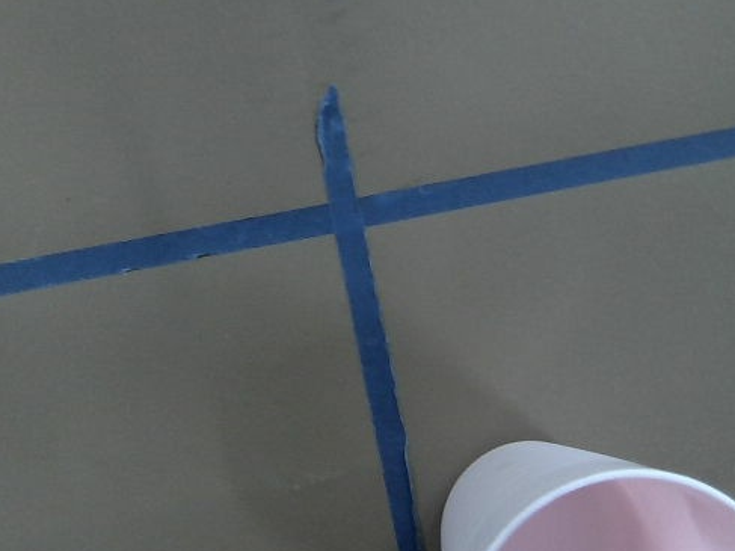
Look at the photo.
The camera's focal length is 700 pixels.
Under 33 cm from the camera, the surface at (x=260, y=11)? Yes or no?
yes

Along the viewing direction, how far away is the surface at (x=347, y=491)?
~23.0 cm

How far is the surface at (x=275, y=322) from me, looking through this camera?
~23.1 cm

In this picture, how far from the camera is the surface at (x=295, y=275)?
~23.1 cm

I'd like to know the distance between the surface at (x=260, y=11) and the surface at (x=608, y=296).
~15.1 cm

